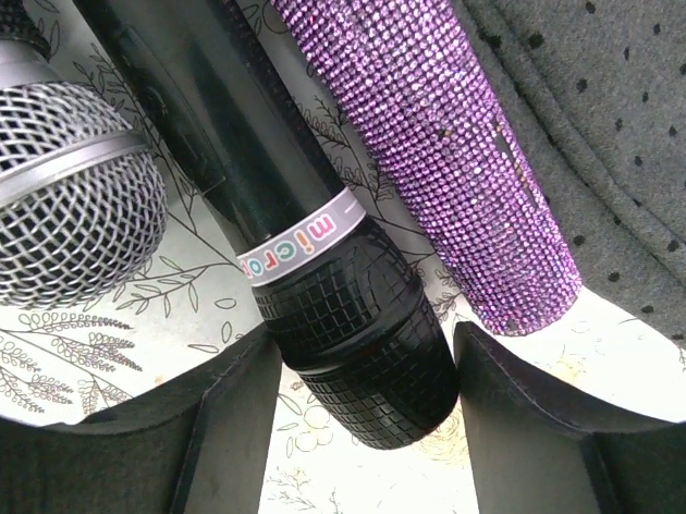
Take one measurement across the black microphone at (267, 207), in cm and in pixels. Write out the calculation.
True size ≈ 3.1 cm
Edges: (224, 233), (333, 169)
Apparent size = sqrt((333 - 224)^2 + (233 - 169)^2) = 126 px
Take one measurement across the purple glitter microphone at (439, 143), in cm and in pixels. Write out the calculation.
True size ≈ 3.5 cm
Edges: (389, 177), (499, 104)
Apparent size = sqrt((499 - 389)^2 + (177 - 104)^2) = 132 px
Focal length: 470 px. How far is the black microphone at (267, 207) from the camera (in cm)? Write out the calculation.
Distance = focal length * true size / apparent size = 470 * 3.1 / 126 = 11.6 cm
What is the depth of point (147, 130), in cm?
13.1
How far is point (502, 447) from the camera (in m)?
0.09
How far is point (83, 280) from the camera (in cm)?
9.9
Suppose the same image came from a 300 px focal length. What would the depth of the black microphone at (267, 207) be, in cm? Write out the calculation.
Distance = focal length * true size / apparent size = 300 * 3.1 / 126 = 7.4 cm
